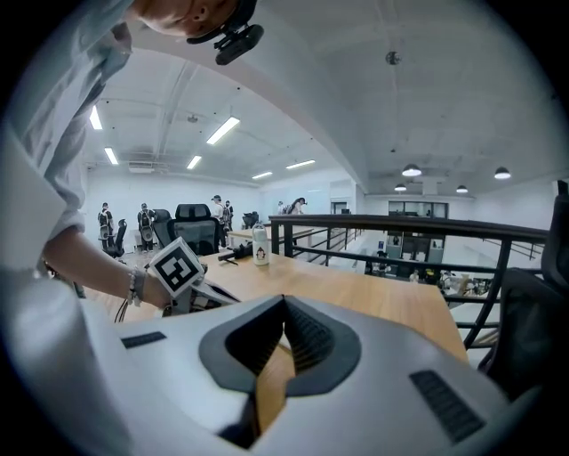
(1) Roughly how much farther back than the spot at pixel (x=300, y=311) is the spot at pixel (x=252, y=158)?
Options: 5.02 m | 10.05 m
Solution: 5.02 m
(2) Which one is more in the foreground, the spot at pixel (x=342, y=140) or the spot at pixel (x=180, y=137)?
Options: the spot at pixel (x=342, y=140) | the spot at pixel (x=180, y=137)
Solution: the spot at pixel (x=342, y=140)
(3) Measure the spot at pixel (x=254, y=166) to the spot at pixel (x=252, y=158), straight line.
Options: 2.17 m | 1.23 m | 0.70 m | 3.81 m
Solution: 0.70 m
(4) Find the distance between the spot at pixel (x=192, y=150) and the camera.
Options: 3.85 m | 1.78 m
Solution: 3.85 m
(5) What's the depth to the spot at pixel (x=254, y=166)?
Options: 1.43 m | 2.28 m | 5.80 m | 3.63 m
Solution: 5.80 m
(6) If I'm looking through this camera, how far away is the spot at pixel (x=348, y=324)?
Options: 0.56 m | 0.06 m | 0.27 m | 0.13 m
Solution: 0.06 m
